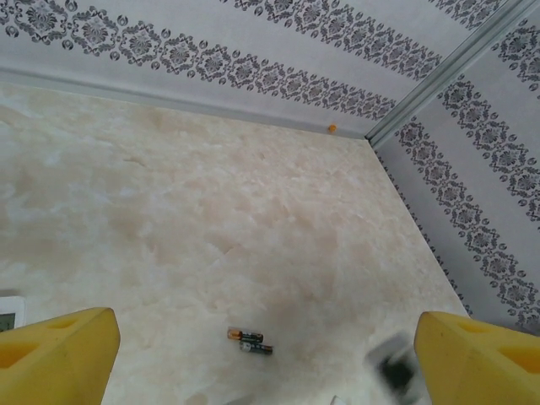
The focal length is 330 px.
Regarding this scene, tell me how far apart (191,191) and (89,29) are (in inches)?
10.00

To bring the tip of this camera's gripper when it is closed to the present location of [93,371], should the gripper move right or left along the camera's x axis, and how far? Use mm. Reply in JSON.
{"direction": "left", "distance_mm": 43}

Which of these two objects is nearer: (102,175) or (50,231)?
(50,231)

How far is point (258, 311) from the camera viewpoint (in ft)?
1.39

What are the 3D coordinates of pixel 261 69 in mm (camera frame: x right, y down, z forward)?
(-6, -244, 596)

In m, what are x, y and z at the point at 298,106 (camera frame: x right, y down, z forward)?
(0.073, -0.212, 0.715)

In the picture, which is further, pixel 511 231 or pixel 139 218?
pixel 511 231

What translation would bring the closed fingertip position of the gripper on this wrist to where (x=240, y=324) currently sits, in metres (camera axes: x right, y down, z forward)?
(-0.030, 0.110, 0.307)

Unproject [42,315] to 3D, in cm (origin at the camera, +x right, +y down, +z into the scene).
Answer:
(-20.6, 10.3, 30.4)

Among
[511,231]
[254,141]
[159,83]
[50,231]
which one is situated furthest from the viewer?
[511,231]

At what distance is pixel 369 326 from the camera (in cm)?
50.6

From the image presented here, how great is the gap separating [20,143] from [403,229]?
0.68 m

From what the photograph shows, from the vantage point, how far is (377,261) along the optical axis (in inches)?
23.76

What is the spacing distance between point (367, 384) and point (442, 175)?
1.749ft

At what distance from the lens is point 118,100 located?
1.622 feet

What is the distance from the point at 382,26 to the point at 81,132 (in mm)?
539

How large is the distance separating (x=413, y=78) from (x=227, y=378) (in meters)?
0.73

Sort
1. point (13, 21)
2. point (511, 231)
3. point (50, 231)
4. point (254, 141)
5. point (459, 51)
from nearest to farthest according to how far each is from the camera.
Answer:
1. point (50, 231)
2. point (13, 21)
3. point (254, 141)
4. point (511, 231)
5. point (459, 51)

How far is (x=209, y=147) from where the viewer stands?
0.54 metres

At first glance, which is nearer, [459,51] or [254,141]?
[254,141]

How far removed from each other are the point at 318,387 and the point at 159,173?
0.35 meters

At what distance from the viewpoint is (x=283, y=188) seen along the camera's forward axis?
57.7cm

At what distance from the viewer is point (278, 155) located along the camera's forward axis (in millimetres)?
622

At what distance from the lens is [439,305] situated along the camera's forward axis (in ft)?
2.06

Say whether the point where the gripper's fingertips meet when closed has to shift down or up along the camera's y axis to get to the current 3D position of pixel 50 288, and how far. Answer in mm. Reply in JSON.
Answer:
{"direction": "down", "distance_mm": 47}

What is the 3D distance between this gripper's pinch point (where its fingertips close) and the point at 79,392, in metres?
0.05

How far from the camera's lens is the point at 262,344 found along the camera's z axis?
1.312 ft
